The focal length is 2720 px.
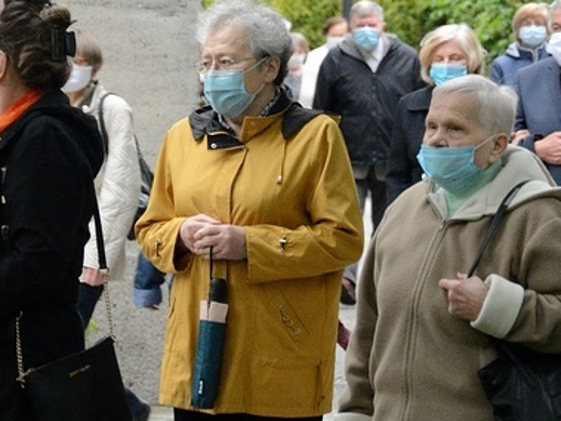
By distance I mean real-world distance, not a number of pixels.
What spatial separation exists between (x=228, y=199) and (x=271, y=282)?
262 mm

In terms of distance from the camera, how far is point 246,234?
723 cm

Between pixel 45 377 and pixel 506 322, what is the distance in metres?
1.15

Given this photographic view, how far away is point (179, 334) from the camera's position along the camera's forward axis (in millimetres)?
7499

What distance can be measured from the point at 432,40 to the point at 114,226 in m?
1.73

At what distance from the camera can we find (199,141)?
755 centimetres

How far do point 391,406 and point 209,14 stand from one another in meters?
1.68

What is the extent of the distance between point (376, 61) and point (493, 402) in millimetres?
12734

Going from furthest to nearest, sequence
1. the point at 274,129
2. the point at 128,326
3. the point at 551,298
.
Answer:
the point at 128,326 > the point at 274,129 > the point at 551,298

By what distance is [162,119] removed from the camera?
513 inches

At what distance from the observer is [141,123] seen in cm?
1301

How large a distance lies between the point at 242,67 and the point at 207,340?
761 millimetres

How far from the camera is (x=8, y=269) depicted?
6476 millimetres

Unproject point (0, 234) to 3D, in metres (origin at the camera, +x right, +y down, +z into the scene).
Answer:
(-0.68, 0.06, 6.61)

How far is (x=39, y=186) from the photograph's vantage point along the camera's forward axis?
6.54 meters

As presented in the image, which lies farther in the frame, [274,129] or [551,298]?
[274,129]

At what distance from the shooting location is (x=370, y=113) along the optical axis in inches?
727

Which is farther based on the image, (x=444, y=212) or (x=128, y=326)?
(x=128, y=326)

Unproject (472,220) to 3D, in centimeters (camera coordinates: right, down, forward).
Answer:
(46, 2, 648)

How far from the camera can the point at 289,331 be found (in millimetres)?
7383

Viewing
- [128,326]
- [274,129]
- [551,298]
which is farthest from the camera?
[128,326]

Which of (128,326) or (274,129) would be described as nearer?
(274,129)

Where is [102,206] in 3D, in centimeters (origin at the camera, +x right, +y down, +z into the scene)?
(-71, -1, 1092)
